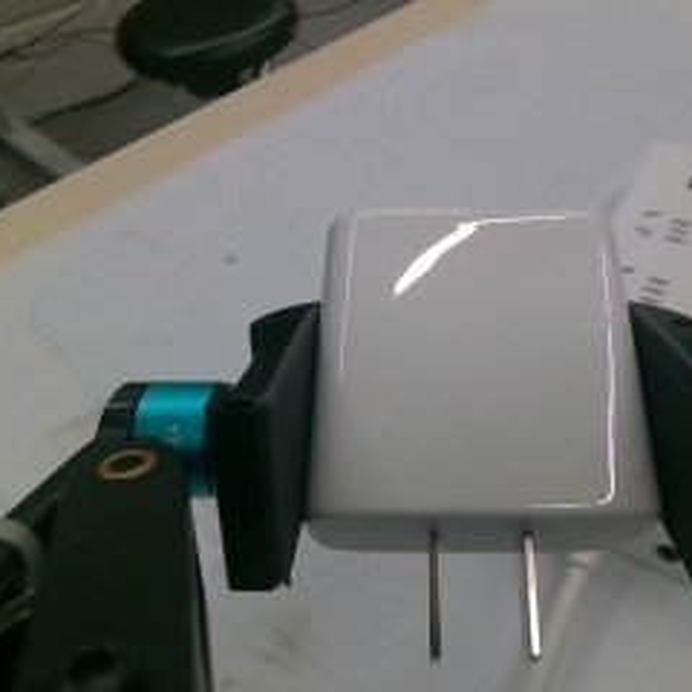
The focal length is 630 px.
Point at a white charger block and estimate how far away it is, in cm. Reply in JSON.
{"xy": [480, 431], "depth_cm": 9.0}
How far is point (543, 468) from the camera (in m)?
0.09
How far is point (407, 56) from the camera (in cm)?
46.1
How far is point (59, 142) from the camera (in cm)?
157.4
